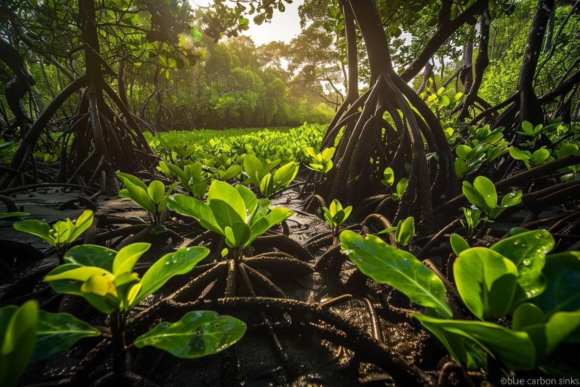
Prompt: Planning a pinch grasp on the mangrove seedling at (130, 290): how wide is it in cm? Number only.
Response: 22.8

Prompt: The green leaf at (491, 339) is how far from the plant stem at (118, 343) in cm? Number only.
Response: 42.1

Prompt: How long is the green leaf at (491, 339) in cm? Number only.
Response: 12.0

Prompt: the mangrove seedling at (130, 290) vs the green leaf at (491, 339), which is further away
Response: mangrove seedling

